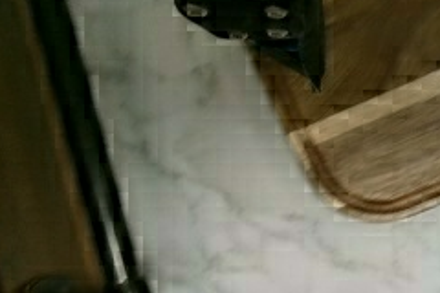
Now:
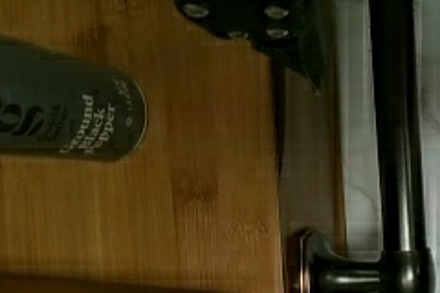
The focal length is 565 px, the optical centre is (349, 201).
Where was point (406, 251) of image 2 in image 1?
[121, 283]
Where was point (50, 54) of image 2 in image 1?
out of view
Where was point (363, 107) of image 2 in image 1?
hidden
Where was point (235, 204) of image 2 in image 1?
out of view
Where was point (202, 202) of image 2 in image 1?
out of view
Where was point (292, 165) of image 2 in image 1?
[7, 233]
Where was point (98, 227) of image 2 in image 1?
out of view
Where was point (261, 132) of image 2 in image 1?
out of view
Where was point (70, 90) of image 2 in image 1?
out of view
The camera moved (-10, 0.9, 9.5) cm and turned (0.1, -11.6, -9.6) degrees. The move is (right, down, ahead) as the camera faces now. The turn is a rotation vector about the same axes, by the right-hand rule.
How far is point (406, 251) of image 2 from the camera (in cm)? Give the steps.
In image 1: (121, 283)
Lens distortion: small
Without the rotation = (121, 283) rotated by (-0.1, 11.6, 9.6) degrees = (235, 251)
Disparity in x = 235 - 406 = -171 px
Pixels from centre = 235 - 349 = -114 px
Depth = (focal length * move right - pixels from centre * move ahead) / disparity = (565 * (-10) - (-114) * 9.5) / (-171) = (-5650 - (-1083)) / (-171) = -4567 / (-171) = 26.7 cm
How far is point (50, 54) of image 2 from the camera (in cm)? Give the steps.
In image 1: out of view, so can't triangulate
Depth ~ 20.3 cm
